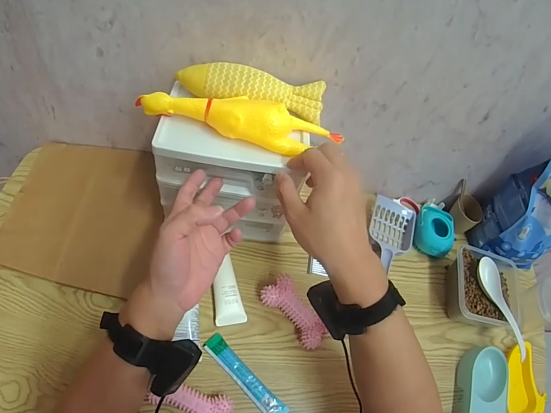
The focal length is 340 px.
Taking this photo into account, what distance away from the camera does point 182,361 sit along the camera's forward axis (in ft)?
1.01

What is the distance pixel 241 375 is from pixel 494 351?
0.44 metres

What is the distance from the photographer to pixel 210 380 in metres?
0.42

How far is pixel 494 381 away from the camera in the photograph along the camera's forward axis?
1.467ft

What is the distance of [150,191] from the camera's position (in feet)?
1.79

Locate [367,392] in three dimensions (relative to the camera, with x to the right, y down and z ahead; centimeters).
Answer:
(10.9, 19.6, 32.3)

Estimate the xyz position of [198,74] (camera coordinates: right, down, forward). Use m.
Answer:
(-0.095, -0.175, 0.416)

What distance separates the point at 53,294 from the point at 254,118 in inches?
15.52

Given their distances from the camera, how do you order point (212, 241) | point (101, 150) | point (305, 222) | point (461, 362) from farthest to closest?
point (101, 150) > point (461, 362) > point (212, 241) > point (305, 222)

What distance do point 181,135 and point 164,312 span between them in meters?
0.21

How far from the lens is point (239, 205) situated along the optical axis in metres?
0.40

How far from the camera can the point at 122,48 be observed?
41.0 centimetres

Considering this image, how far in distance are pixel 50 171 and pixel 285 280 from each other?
0.45 m

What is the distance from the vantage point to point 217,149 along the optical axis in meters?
0.40

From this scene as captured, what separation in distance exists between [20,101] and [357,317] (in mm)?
642

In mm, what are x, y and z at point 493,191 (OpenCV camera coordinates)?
(440, -37, 580)

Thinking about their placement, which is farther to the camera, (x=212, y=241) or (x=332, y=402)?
(x=332, y=402)

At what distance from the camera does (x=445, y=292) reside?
552 millimetres

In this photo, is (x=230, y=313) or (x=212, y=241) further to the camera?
(x=230, y=313)

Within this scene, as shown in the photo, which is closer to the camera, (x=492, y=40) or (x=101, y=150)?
(x=492, y=40)

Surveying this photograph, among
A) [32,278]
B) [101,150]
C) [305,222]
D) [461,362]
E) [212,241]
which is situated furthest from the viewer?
[101,150]

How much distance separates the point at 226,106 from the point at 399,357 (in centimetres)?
33.6

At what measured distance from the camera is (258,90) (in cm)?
42.3
